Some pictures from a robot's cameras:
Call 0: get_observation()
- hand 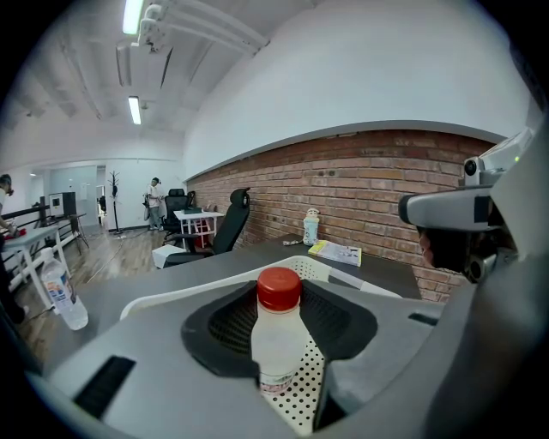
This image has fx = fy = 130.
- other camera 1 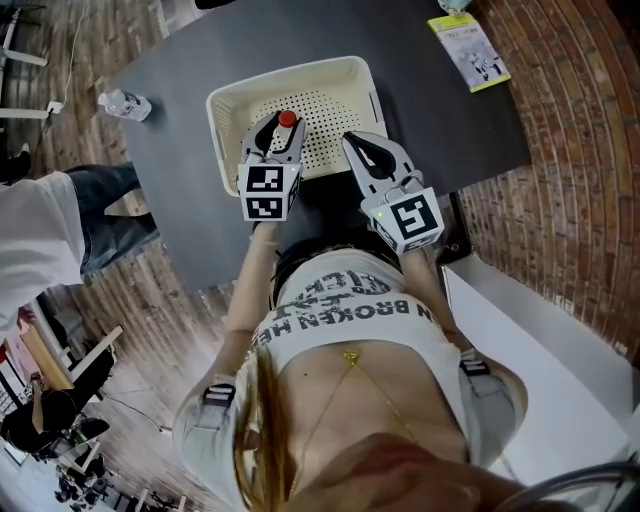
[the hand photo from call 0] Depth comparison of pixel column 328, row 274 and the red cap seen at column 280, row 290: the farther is pixel column 328, row 274.
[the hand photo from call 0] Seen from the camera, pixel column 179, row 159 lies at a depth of 348.6 cm.
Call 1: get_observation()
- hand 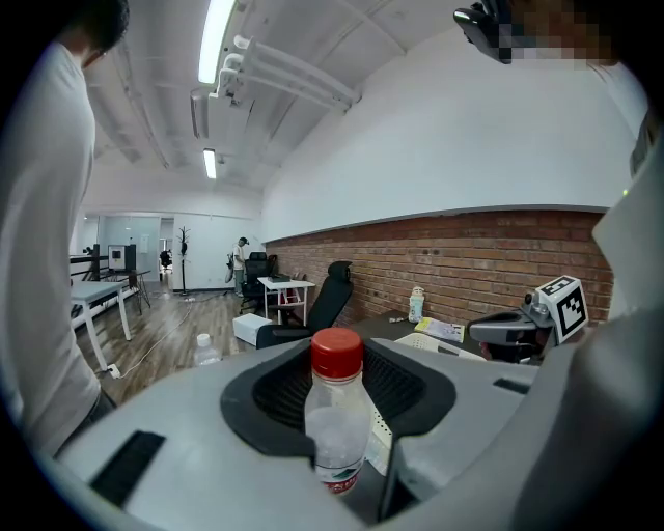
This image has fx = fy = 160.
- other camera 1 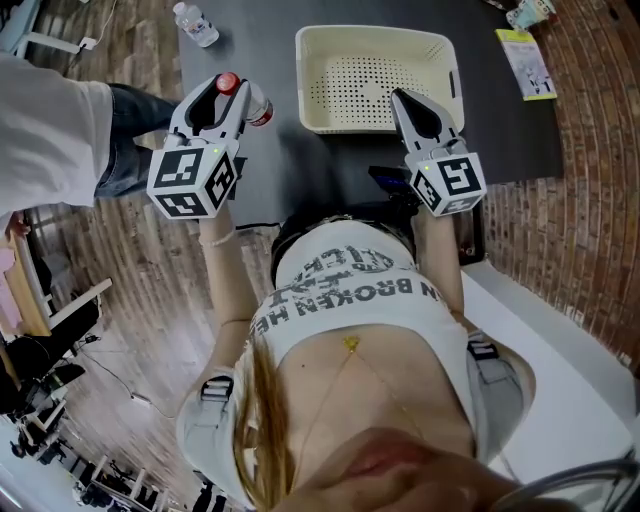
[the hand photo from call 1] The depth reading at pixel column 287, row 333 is 92.4 cm.
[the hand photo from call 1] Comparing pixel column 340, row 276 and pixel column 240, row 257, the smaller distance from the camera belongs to pixel column 340, row 276.
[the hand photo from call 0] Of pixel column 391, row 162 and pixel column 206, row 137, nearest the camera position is pixel column 391, row 162.
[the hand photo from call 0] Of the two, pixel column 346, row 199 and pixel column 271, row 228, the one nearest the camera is pixel column 346, row 199.
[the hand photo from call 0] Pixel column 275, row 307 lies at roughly 9.7 cm from the camera.
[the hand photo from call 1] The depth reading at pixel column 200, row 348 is 27.4 cm.
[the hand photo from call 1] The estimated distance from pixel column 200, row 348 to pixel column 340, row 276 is 109.8 cm.
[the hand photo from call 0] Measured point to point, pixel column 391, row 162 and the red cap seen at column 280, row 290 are 80.0 cm apart.
